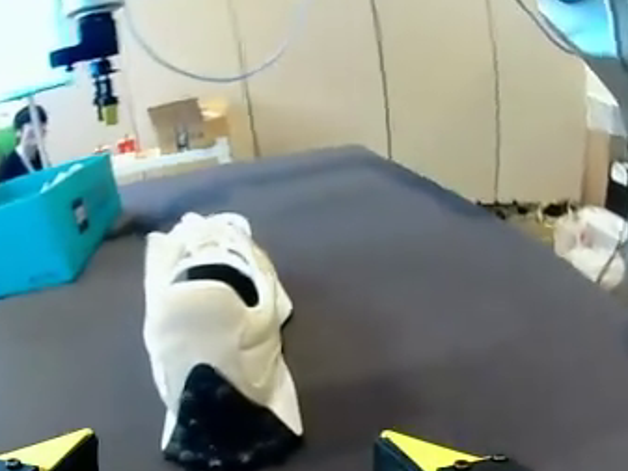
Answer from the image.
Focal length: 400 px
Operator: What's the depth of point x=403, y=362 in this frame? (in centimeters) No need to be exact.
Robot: Around 30 cm
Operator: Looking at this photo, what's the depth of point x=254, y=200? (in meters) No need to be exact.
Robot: Around 0.75 m
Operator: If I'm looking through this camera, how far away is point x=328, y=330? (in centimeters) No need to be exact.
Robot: Around 35 cm
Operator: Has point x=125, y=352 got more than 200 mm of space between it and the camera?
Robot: Yep
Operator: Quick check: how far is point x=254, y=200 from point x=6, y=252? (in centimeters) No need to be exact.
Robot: Around 45 cm
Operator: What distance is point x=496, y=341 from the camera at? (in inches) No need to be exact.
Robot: Around 12 in
